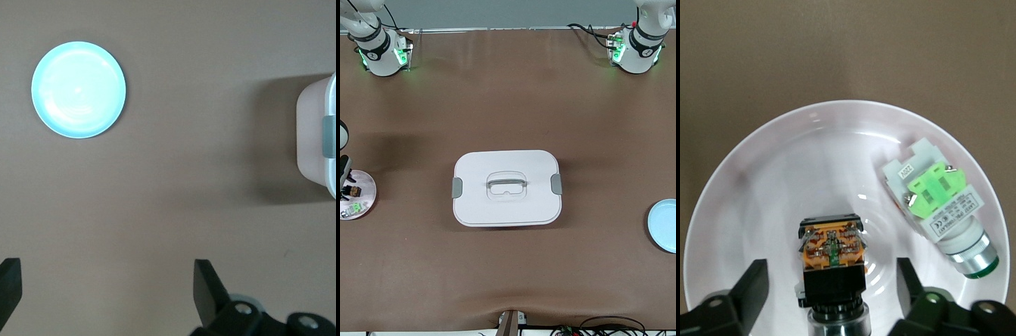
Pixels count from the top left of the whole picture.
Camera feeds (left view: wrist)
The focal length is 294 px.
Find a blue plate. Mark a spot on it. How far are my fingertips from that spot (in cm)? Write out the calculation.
Where the fingertips would meet: at (107, 276), depth ≈ 16.4 cm
Blue plate: at (79, 89), depth ≈ 58.5 cm
Forward = object depth - fingertip depth = 58.5 - 16.4 = 42.1 cm
Right of the fingertips ≈ -8.1 cm
Down from the fingertips ≈ -21.3 cm
Distance = √(forward² + right² + down²) = √(42.1² + (-8.1)² + (-21.3)²) = 47.9 cm
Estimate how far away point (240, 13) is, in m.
0.565
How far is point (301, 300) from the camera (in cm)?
63.6
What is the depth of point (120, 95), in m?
0.578
